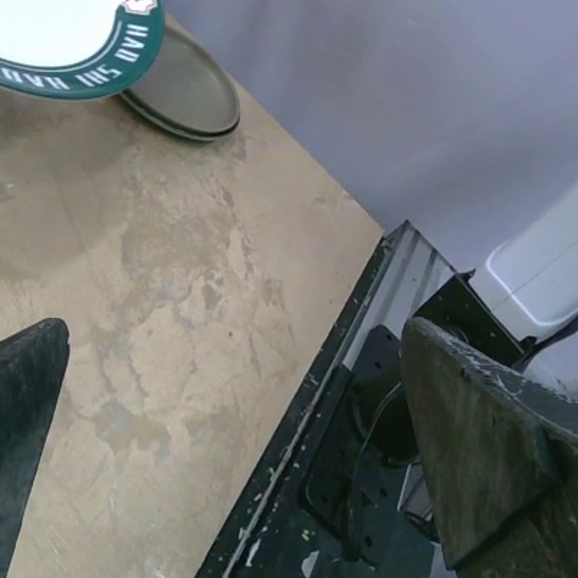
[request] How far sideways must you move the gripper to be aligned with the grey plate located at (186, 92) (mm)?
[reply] Left 63 mm
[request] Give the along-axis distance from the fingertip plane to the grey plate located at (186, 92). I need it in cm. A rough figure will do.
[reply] 38 cm
